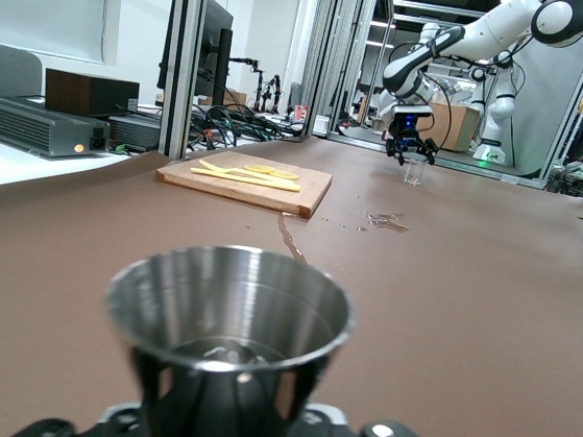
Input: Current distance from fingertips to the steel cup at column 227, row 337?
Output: 2.0 in
